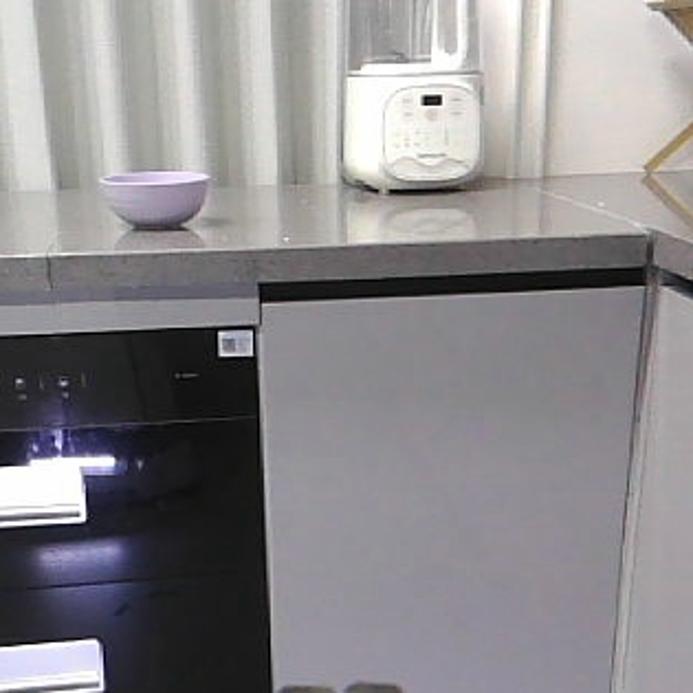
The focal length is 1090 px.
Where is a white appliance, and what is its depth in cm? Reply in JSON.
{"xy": [414, 122], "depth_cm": 158.5}
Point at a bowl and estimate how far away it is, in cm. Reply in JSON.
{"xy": [150, 199], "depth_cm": 129.2}
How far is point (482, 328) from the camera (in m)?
1.282
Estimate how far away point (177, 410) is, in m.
1.275
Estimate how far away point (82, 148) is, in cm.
177.6
